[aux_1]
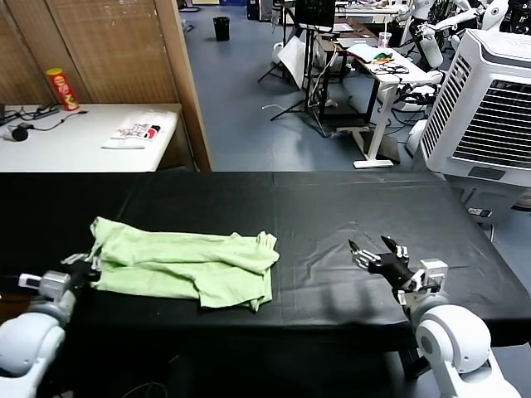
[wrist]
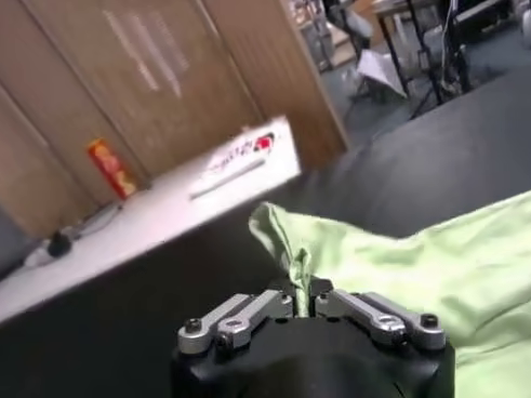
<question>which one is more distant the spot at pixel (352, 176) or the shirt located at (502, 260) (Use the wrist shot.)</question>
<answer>spot at pixel (352, 176)</answer>
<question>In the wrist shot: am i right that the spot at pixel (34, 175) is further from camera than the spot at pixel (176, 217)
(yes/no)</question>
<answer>yes</answer>
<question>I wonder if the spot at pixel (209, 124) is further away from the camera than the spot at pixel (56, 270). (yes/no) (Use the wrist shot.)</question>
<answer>yes</answer>
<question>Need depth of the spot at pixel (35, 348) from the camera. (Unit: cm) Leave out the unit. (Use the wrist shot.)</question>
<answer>56.8</answer>
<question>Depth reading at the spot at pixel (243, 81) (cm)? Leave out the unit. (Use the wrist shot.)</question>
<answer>132.6</answer>
